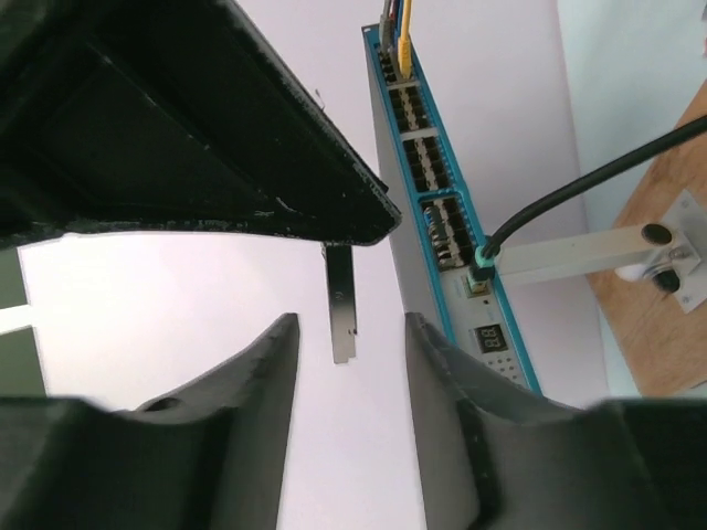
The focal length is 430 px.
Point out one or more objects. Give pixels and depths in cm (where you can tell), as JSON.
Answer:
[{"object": "plug", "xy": [344, 293]}, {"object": "teal connector", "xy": [482, 260], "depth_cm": 23.8}]

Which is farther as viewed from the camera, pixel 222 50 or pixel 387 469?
pixel 387 469

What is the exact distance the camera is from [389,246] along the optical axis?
2.244 feet

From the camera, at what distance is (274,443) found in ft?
0.312

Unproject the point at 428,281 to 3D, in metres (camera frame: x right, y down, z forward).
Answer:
(0.046, 0.008, 0.279)

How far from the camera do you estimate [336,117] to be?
0.677 m

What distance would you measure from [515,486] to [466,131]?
0.673 m

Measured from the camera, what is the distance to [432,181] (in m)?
0.316

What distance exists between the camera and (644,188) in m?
0.506

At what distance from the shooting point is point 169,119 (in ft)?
0.278

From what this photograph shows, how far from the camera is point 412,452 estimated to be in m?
0.705

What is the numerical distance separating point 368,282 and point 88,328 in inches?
18.48

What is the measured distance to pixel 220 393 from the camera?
0.080 m

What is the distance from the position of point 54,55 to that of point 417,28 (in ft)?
2.265

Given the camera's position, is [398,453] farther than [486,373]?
Yes

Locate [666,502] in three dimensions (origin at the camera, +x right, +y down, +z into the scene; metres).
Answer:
(0.022, 0.016, 0.030)

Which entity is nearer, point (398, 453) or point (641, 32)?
point (641, 32)

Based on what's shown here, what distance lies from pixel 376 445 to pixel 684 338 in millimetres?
457
